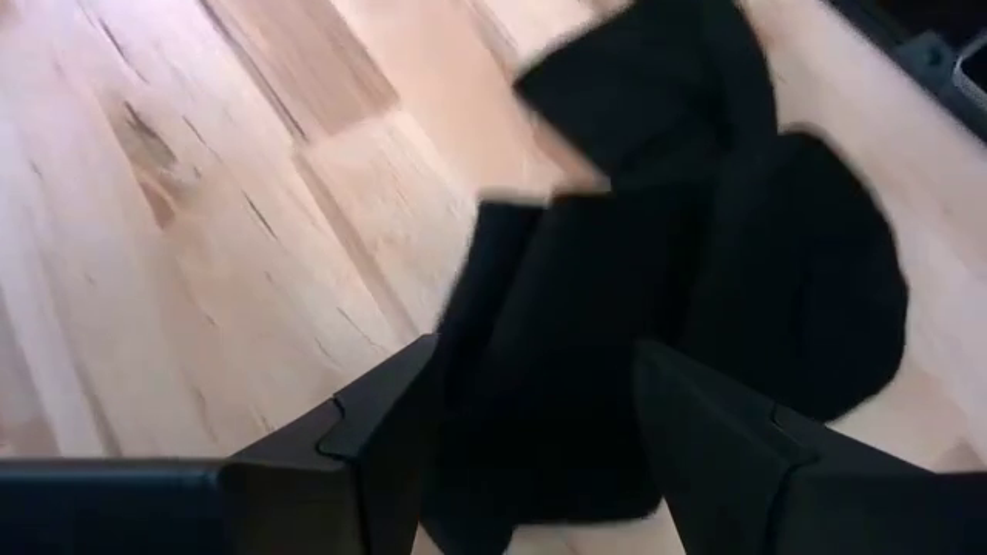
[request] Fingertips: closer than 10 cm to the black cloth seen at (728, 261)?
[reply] Yes.
